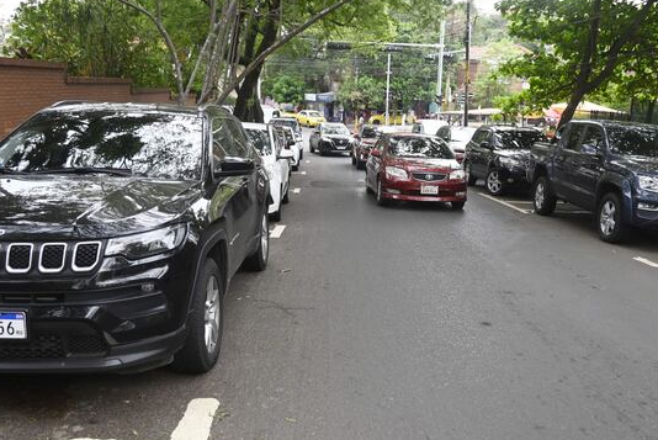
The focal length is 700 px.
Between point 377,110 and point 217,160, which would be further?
point 377,110

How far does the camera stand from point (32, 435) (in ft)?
12.3

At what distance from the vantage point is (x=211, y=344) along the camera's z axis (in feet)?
15.4

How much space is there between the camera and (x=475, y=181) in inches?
762

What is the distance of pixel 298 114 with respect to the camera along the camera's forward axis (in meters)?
76.8

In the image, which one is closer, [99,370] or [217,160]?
[99,370]

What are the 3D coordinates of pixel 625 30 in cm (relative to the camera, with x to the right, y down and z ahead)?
(721, -463, 1663)

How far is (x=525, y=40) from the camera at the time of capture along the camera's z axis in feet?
58.6

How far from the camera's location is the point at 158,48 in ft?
66.5

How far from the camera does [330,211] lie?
13.1 metres

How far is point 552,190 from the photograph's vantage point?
12.7 m

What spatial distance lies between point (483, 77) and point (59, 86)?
60.0m

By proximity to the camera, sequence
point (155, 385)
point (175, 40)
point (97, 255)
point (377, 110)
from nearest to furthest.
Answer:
point (97, 255) → point (155, 385) → point (175, 40) → point (377, 110)

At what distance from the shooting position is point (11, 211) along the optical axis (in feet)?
13.1

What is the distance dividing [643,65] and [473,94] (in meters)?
47.8

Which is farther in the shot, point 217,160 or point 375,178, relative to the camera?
point 375,178

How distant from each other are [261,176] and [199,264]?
126 inches

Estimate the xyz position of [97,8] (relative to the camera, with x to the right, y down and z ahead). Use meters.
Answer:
(-5.18, -4.78, 16.34)

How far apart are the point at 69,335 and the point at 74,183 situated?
4.34 ft

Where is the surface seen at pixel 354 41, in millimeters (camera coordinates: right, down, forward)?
(1191, -8280, 32624)

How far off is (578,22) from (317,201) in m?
7.70

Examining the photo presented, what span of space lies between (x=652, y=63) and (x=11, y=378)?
60.6ft

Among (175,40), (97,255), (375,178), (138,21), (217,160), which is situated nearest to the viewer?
(97,255)
